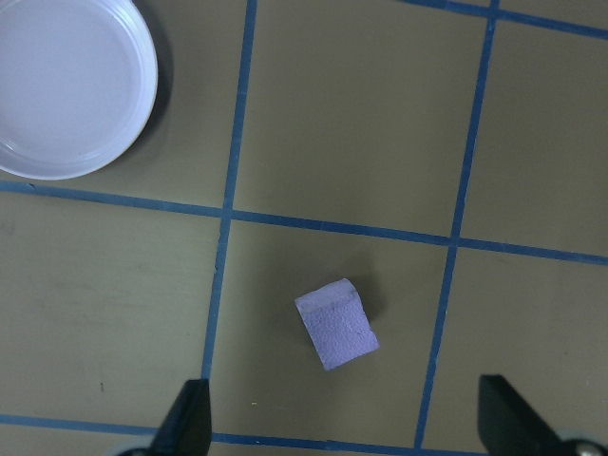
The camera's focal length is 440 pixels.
Give an estimate of the distance between the point at (x=437, y=315) and the point at (x=376, y=364). I need it in metres.
=> 0.084 m
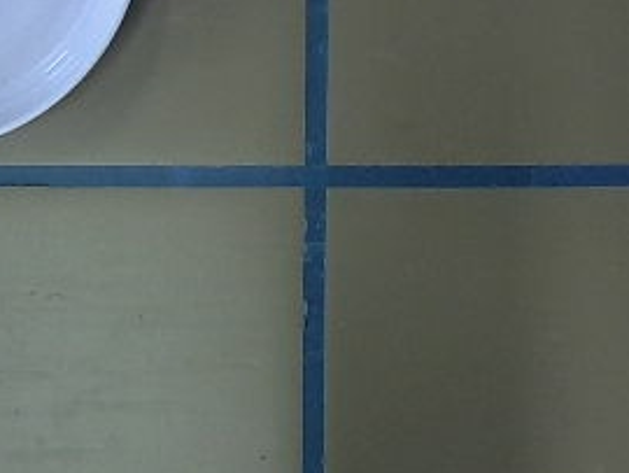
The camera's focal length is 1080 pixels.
Give an estimate of the distance between the point at (x=266, y=353) and the point at (x=185, y=80). I need it in metres.
=> 0.130 m
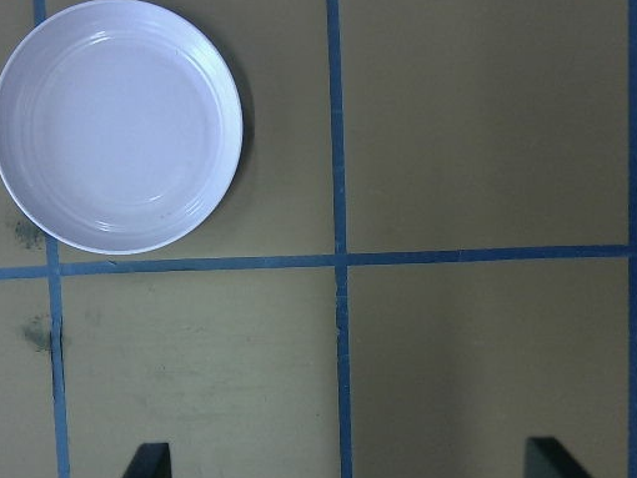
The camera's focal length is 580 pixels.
Give an estimate of the distance between the point at (x=561, y=45) and the point at (x=450, y=53). I need it in metres.
=> 0.090 m
